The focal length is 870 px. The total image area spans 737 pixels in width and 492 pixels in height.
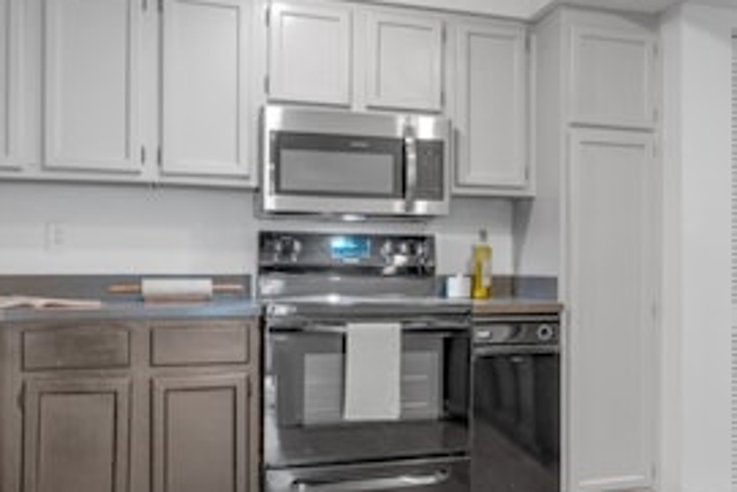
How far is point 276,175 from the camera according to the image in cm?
375

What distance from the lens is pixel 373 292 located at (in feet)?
13.2

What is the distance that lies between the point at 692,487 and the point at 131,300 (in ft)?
8.22

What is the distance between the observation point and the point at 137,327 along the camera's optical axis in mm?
3352

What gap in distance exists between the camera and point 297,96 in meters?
3.83

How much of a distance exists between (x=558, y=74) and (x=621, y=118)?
34cm

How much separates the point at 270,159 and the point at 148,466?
50.5 inches

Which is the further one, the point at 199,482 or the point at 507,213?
the point at 507,213

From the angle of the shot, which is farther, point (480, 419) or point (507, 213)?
point (507, 213)

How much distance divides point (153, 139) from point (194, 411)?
1.12 meters

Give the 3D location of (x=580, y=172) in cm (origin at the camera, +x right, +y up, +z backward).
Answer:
(94, 32, -372)

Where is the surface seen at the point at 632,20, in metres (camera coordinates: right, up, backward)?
(1.19, 1.02, -3.78)

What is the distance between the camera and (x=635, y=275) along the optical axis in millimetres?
3744

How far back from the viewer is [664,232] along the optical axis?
3674mm

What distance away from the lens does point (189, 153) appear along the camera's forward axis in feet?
12.3

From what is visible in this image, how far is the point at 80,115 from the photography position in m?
3.71

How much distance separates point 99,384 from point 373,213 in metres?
1.27

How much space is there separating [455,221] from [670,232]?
1051 mm

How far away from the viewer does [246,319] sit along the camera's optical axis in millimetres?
3407

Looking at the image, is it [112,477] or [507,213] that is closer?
[112,477]

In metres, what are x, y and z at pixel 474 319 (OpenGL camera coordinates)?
(0.45, -0.30, -3.56)
